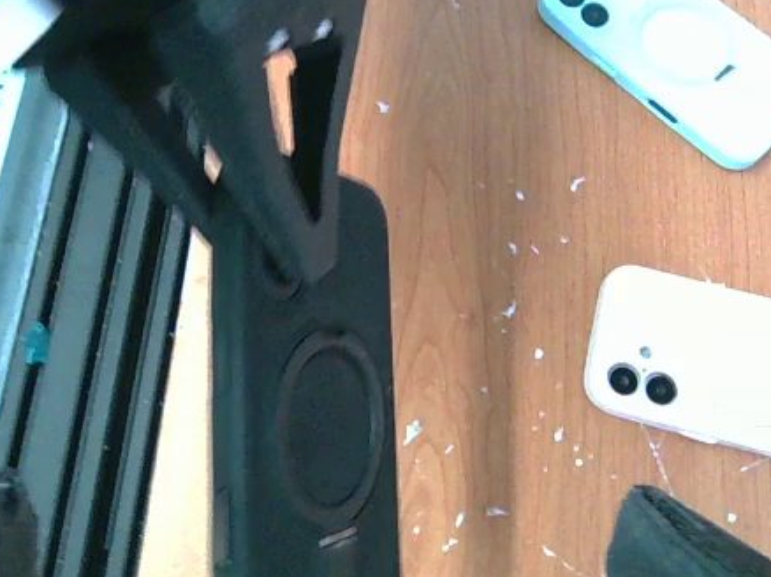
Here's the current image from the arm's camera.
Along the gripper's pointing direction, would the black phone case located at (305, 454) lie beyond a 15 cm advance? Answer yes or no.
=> No.
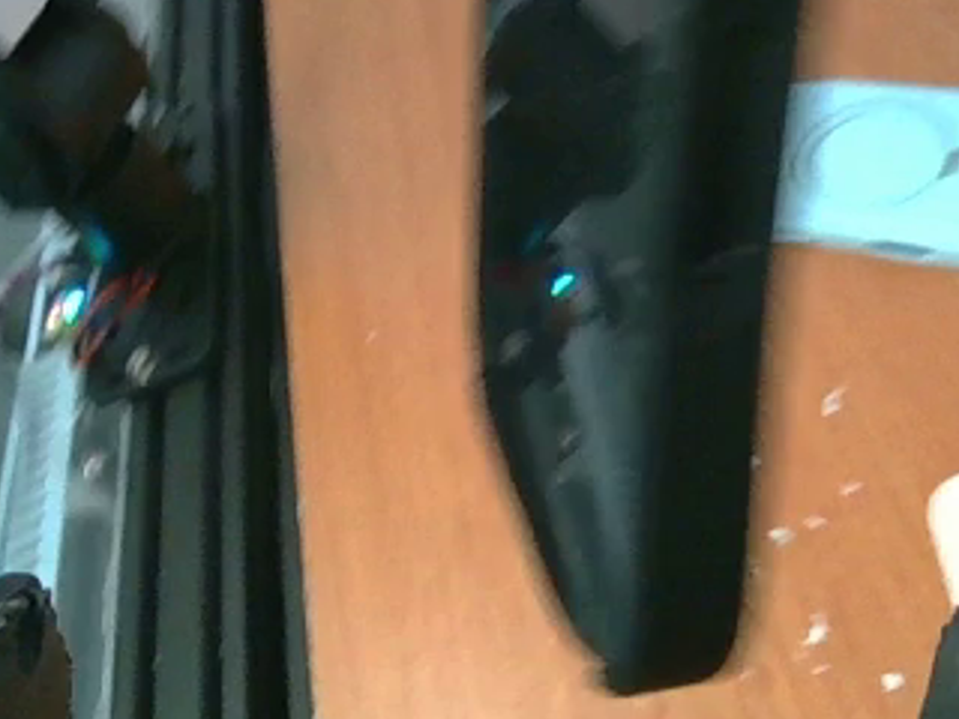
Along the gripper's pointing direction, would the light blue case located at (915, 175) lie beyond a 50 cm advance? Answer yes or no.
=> No.
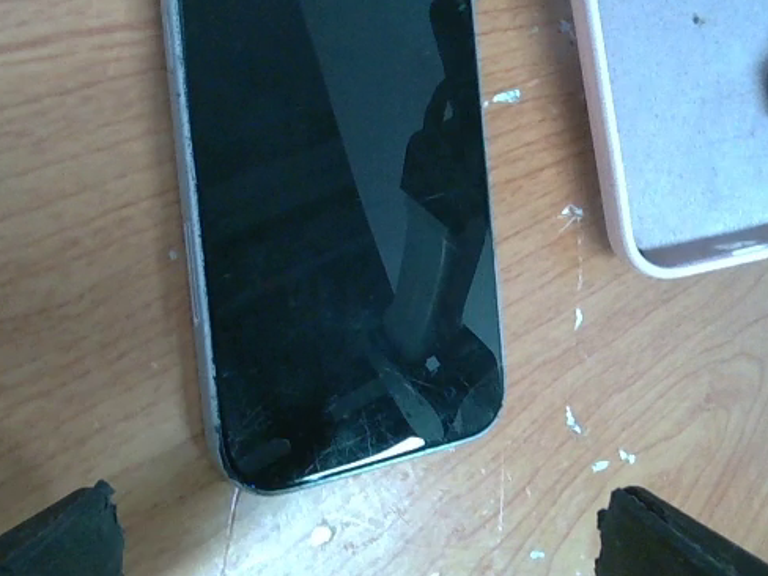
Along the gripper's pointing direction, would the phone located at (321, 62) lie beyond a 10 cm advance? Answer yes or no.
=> No.
